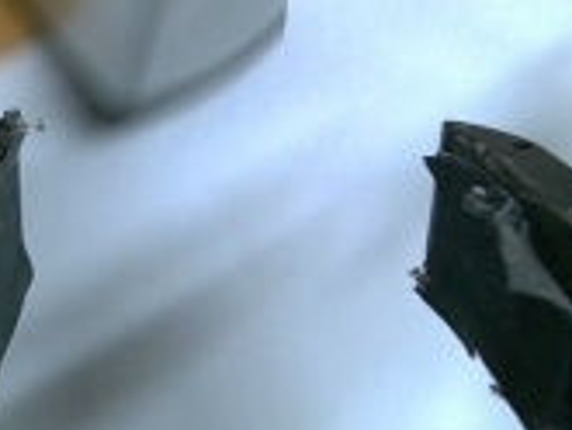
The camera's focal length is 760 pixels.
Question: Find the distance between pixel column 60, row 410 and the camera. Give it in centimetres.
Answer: Approximately 14.3 cm.

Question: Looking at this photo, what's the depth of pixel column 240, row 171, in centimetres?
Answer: That's 17.3 cm.

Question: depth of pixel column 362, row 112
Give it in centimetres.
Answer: That's 18.9 cm.

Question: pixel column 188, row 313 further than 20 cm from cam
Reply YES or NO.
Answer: NO

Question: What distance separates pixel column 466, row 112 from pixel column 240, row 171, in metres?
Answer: Close to 0.063 m.

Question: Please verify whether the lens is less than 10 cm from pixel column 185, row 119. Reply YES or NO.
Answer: NO

